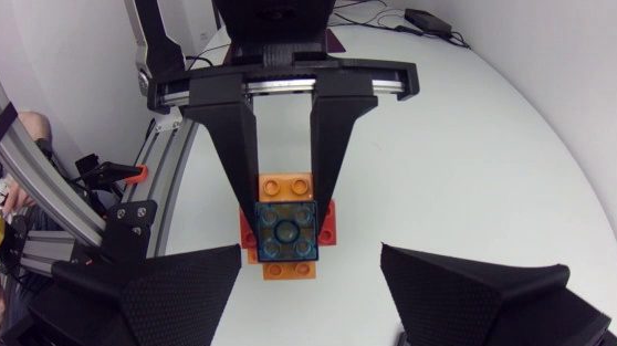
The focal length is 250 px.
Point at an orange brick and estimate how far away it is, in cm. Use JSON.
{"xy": [278, 271], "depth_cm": 13.7}
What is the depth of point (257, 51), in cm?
10.8
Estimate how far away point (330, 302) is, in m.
0.248
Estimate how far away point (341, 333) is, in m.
0.226
